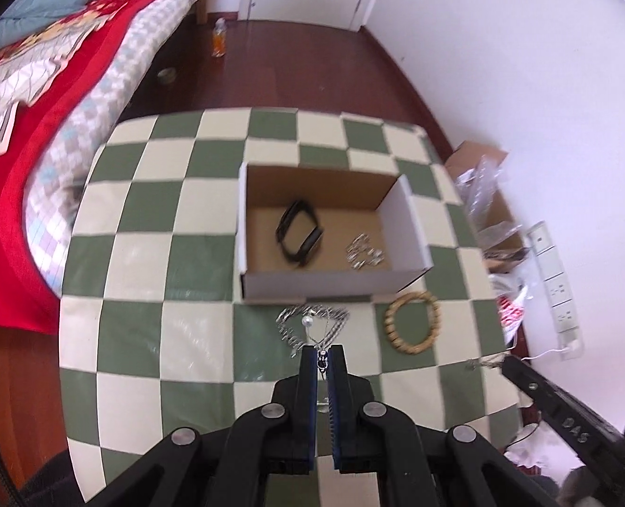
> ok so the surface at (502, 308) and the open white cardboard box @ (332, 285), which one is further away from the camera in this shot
the surface at (502, 308)
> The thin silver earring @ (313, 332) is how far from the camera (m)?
0.280 metres
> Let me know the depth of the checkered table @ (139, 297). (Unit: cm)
25.5 centimetres
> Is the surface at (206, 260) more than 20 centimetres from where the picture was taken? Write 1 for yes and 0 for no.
1
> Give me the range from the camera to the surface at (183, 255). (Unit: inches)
11.3 inches
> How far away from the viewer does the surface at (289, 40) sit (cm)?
144.5 centimetres
